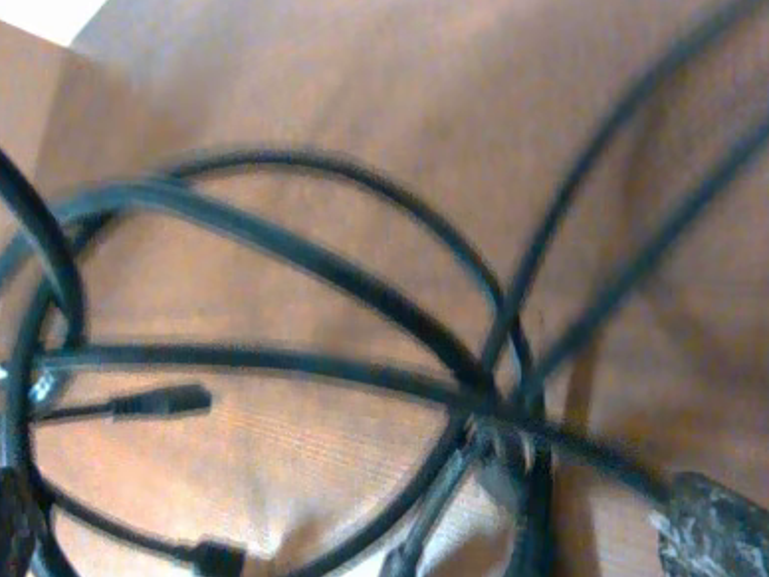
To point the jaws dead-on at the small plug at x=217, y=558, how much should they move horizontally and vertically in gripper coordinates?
left: 59 millimetres / down: 158 millimetres
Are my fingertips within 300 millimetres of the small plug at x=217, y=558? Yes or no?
yes
